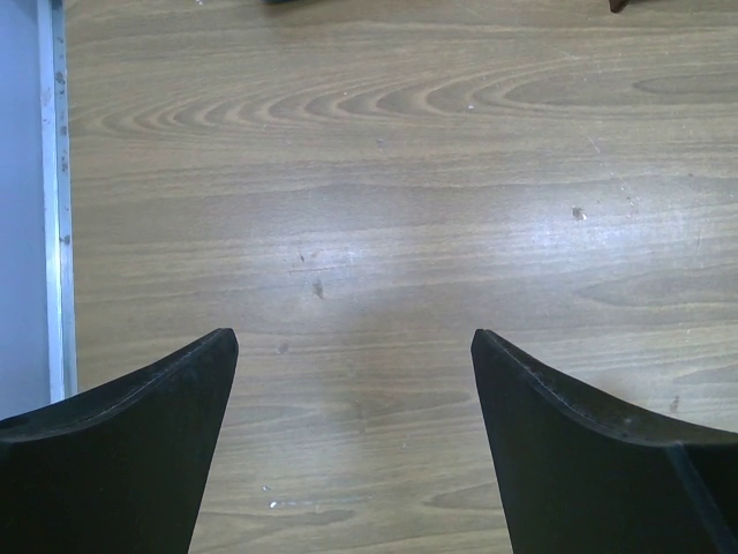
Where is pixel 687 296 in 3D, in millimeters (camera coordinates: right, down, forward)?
(229, 10, 323)

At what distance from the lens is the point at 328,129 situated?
321 mm

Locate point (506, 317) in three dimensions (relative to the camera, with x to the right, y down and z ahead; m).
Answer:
(0.096, 0.025, 0.320)

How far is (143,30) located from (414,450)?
35.6 cm

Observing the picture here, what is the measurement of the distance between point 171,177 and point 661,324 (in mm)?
366

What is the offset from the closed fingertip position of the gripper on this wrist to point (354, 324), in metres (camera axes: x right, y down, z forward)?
(-0.006, 0.011, 0.169)

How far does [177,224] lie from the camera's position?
12.50 inches

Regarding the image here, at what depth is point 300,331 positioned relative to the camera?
1.041ft

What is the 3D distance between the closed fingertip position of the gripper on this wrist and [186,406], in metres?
0.06

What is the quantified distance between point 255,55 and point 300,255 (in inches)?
5.80

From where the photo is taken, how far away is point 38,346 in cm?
34.0

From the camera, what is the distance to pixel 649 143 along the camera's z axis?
326 mm

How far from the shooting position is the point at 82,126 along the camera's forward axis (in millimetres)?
318

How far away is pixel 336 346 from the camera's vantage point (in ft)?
1.04

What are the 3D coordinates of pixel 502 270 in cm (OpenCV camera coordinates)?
(9.3, -0.8, 32.1)

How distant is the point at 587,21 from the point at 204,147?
293 mm

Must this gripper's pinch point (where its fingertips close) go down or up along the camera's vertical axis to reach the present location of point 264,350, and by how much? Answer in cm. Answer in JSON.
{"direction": "down", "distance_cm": 2.9}

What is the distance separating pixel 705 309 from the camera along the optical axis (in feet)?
1.06

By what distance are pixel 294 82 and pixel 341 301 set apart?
0.526 feet

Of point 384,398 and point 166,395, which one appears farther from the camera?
point 384,398

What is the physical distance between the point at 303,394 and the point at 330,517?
89 mm

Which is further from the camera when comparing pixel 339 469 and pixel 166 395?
pixel 339 469

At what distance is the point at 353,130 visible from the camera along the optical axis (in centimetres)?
32.2

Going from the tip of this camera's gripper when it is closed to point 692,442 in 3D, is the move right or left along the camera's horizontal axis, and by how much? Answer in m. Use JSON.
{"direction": "right", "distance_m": 0.046}
